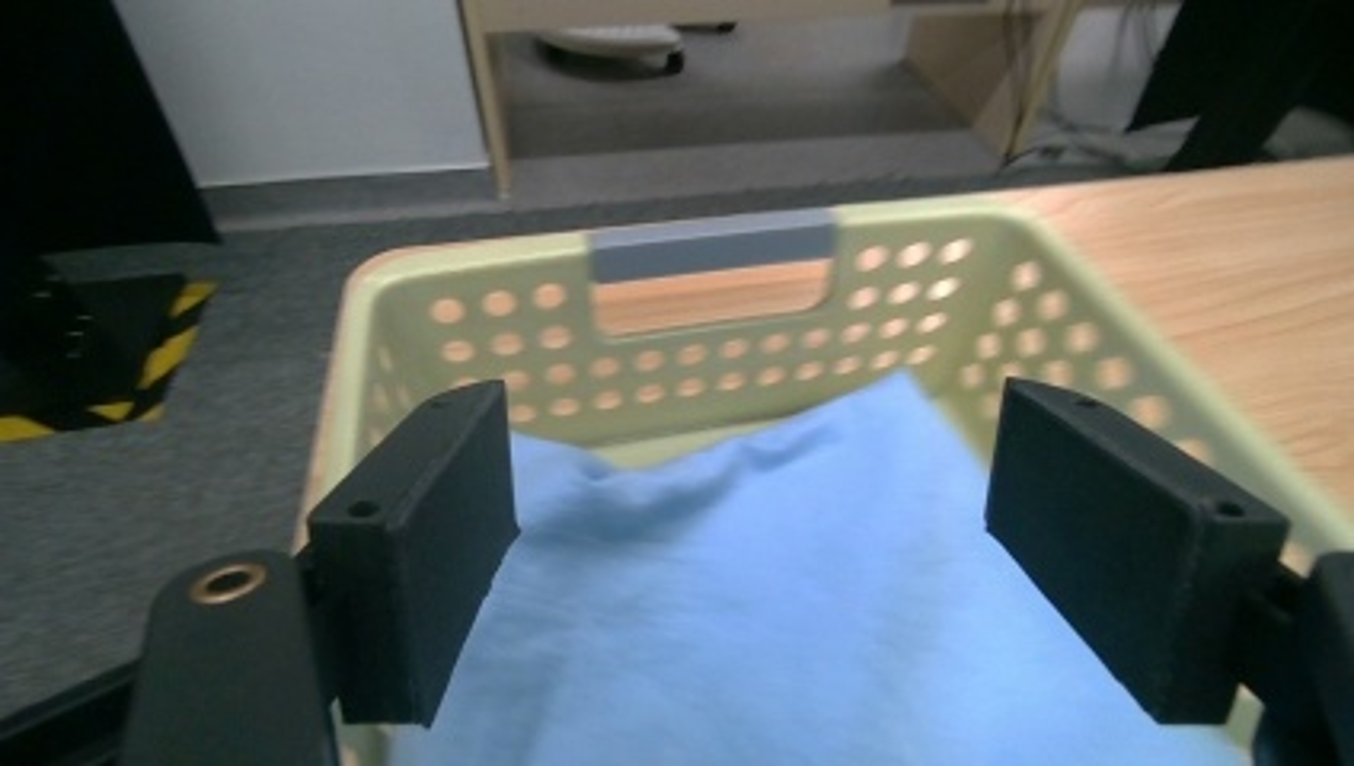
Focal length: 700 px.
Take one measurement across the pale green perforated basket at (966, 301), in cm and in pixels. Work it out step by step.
True size ≈ 22.0 cm
Edge pixels: (341, 335), (1205, 379)
Apparent size = √((1205 − 341)² + (379 − 335)²) = 865 px
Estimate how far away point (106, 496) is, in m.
0.960
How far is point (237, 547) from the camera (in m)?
0.911
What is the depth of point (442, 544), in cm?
7.5
